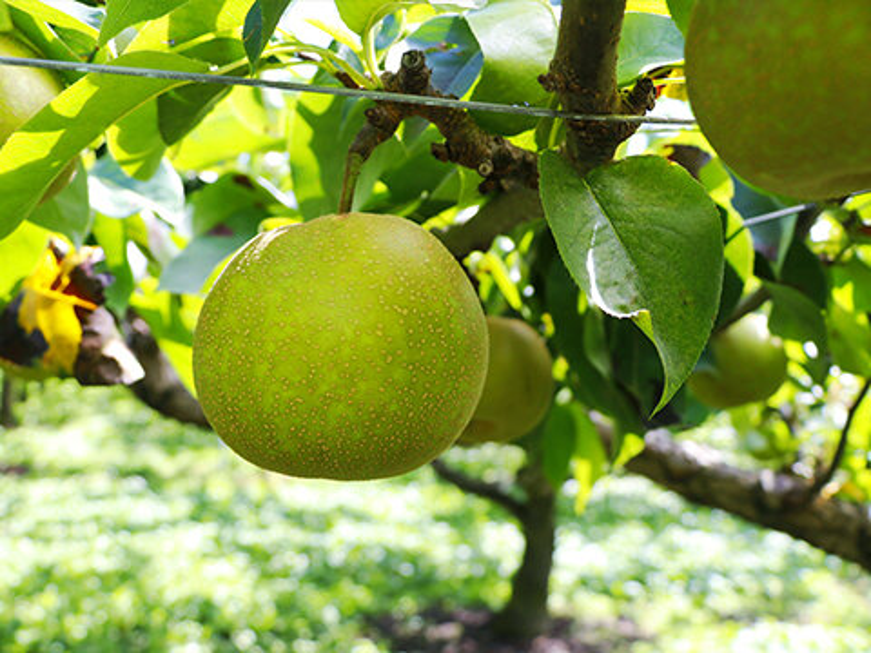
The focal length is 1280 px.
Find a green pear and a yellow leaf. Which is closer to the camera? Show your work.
Green pear: at (340, 349), depth: about 44.0 cm
Yellow leaf: at (53, 311), depth: about 64.3 cm
Depths: 44.0 < 64.3
Closer to the camera: green pear
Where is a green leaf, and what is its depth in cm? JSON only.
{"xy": [641, 249], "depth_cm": 44.2}
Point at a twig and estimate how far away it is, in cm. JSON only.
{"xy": [449, 124], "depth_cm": 48.6}
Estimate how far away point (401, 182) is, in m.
0.617
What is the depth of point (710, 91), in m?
0.364
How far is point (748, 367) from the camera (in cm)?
76.8
